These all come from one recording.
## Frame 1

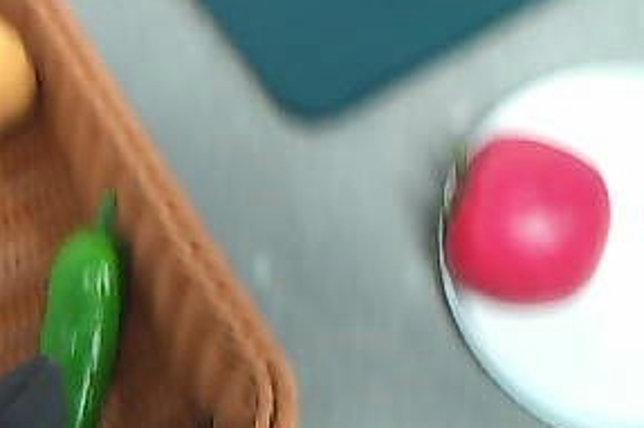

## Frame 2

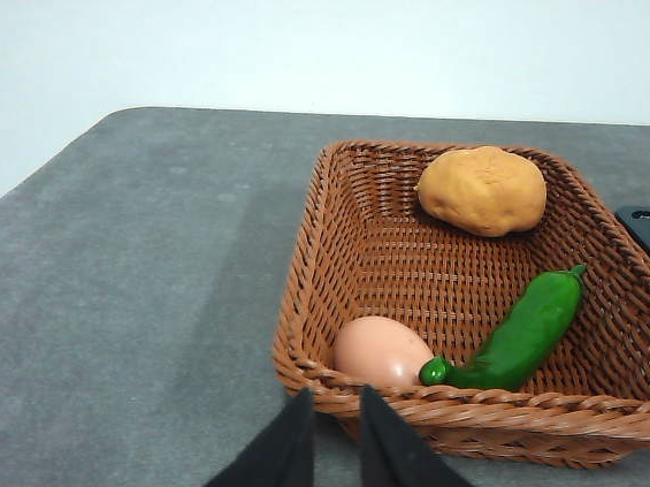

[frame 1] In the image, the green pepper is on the left.
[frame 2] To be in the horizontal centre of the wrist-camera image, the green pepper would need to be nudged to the left.
